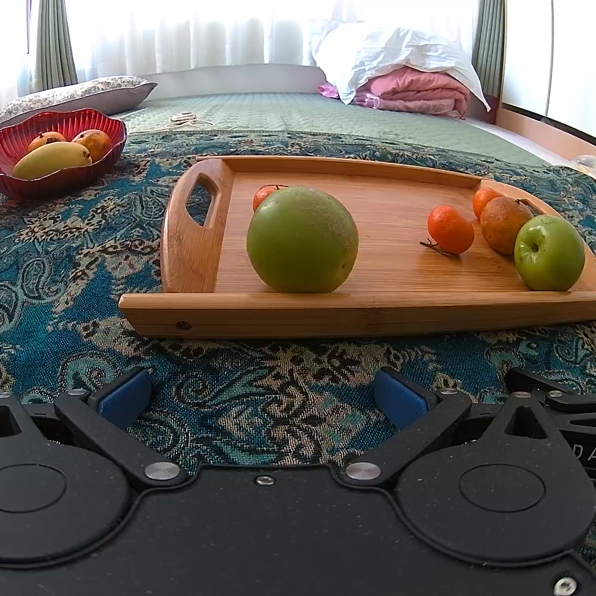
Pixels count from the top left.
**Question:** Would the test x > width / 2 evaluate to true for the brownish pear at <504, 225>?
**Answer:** yes

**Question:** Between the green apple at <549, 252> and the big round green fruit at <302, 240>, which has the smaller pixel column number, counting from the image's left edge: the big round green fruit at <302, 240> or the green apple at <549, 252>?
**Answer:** the big round green fruit

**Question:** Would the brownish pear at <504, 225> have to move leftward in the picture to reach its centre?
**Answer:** yes

